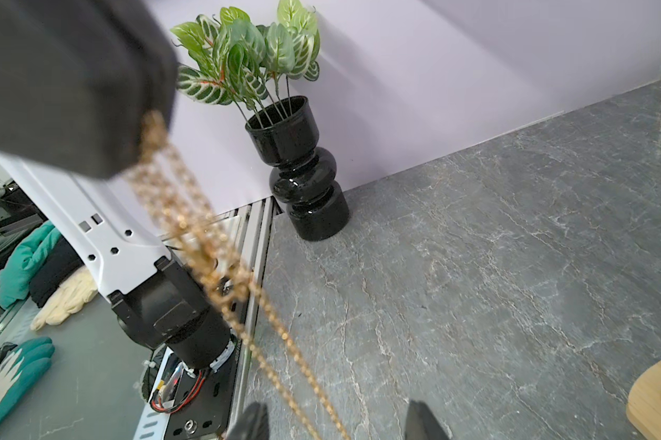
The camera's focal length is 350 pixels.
<question>Test item: indicate whether the black vase at column 286, row 134 is located left or right of the gripper.</question>
<answer>left</answer>
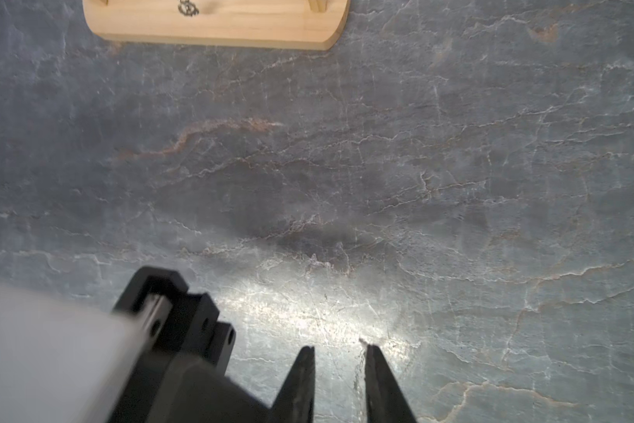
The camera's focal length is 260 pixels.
<question>Test item: indicate whether the jewelry display stand at column 289, row 19 is located left or right of the gripper.</question>
<answer>left</answer>
